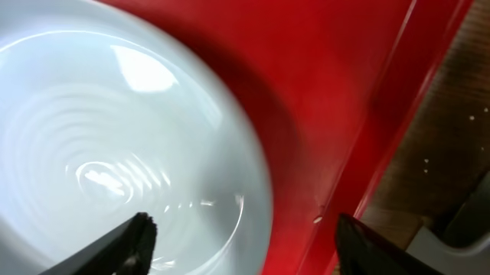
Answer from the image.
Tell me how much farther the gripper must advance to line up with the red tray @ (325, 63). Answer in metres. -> about 0.059 metres
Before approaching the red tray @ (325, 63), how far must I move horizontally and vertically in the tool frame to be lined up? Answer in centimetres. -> 4.2 centimetres right / 5.1 centimetres up
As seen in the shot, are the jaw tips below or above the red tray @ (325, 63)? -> below
